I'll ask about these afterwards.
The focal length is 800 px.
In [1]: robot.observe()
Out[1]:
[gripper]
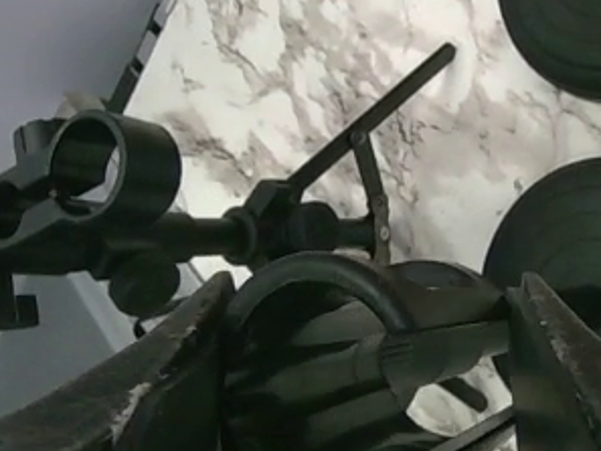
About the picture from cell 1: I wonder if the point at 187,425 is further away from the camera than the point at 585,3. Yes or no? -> no
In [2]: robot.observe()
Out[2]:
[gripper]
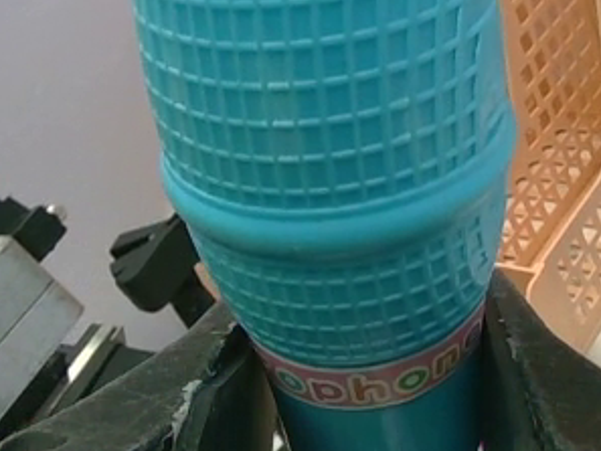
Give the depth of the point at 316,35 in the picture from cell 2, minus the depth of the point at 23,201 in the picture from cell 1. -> -15.4 cm
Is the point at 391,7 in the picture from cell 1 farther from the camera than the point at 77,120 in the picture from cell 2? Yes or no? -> no
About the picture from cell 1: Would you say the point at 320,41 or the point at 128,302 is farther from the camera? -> the point at 320,41
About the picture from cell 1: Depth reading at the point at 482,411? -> 33.8 cm
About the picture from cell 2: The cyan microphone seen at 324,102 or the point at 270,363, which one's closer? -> the cyan microphone seen at 324,102
